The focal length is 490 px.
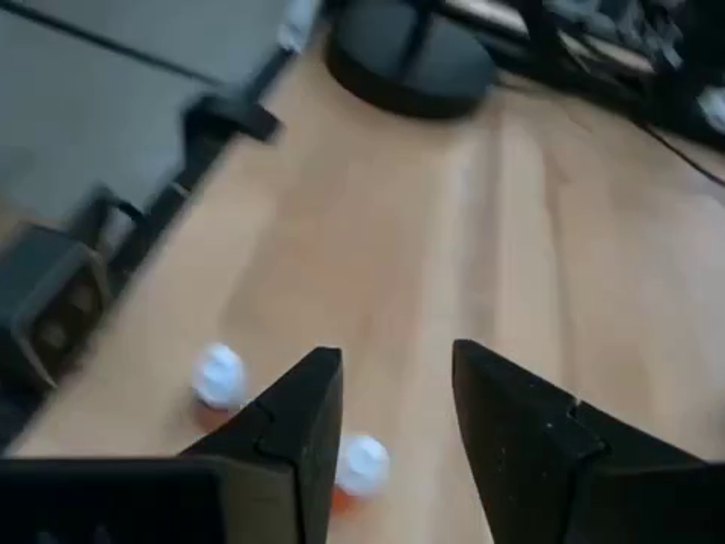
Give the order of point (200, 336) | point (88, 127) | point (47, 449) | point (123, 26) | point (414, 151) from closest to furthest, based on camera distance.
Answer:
point (47, 449) < point (200, 336) < point (414, 151) < point (88, 127) < point (123, 26)

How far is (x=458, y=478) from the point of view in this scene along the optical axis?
0.697ft

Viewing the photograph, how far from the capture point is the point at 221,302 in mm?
238

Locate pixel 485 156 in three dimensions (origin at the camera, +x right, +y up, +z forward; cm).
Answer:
(9.6, 9.0, 38.6)

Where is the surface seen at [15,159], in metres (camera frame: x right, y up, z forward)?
(-0.871, 0.283, 1.203)

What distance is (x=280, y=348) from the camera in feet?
0.756

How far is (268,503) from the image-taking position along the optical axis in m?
0.048

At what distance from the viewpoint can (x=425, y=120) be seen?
0.397 metres

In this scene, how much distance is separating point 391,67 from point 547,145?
150mm

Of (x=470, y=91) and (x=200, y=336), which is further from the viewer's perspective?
(x=470, y=91)

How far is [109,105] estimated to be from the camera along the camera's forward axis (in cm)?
143.2

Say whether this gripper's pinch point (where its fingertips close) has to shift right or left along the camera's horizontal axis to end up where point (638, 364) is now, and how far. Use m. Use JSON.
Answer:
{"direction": "right", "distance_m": 0.152}

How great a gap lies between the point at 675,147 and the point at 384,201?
349 mm

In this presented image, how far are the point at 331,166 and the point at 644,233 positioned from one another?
24.3 cm

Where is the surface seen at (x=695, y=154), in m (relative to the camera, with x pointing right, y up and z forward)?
(0.329, 0.116, 0.491)

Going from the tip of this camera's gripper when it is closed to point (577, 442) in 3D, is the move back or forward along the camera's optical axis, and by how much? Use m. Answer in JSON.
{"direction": "back", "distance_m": 0.046}

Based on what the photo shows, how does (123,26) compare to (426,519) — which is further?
(123,26)

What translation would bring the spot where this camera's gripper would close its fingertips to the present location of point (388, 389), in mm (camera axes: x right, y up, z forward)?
(4, -36, 122)

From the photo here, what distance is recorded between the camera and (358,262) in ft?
0.915

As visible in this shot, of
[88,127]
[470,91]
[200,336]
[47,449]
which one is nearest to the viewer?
[47,449]

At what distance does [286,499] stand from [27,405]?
0.582ft

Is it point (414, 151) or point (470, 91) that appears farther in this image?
point (470, 91)

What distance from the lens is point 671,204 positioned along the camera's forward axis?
16.41 inches

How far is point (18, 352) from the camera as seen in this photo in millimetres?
158

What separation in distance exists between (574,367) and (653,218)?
19.4cm

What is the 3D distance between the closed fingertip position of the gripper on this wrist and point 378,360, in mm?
133

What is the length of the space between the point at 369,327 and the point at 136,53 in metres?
1.762
